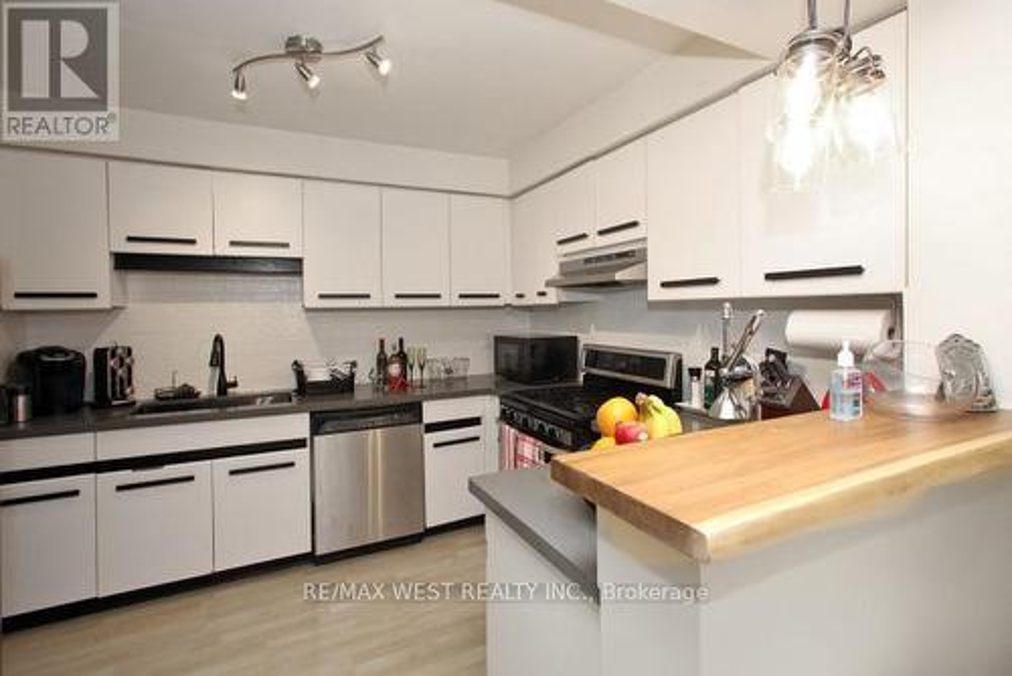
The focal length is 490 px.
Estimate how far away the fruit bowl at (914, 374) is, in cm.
106.5
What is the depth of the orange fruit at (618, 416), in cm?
126.0
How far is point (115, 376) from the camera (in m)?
2.469
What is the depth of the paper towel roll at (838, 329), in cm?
155.5
